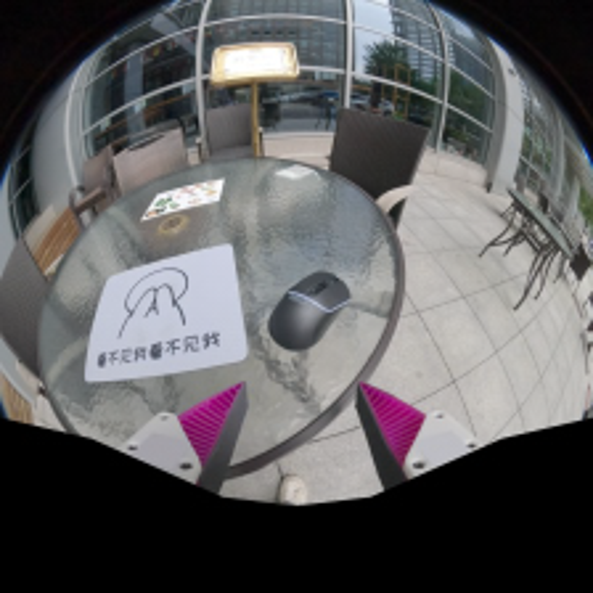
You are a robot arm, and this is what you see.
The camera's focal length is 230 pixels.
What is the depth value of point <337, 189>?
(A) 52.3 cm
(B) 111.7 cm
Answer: A
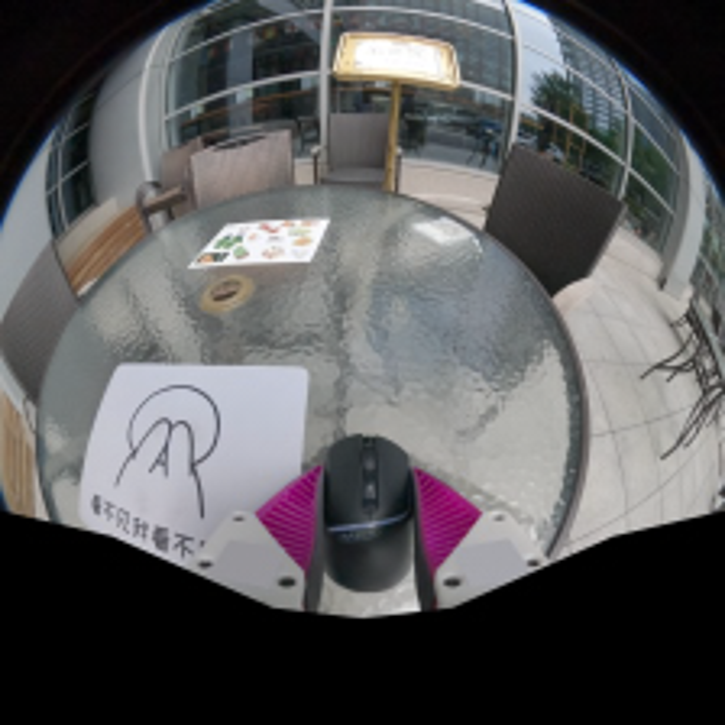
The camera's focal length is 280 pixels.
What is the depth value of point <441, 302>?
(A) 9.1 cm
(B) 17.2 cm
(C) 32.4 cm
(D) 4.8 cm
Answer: C
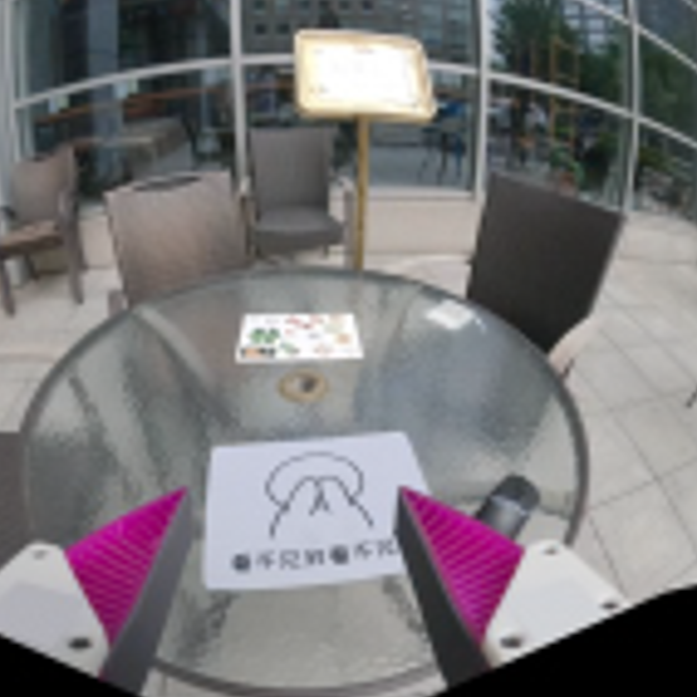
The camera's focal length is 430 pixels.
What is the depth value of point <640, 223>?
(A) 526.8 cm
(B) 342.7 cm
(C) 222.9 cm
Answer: B
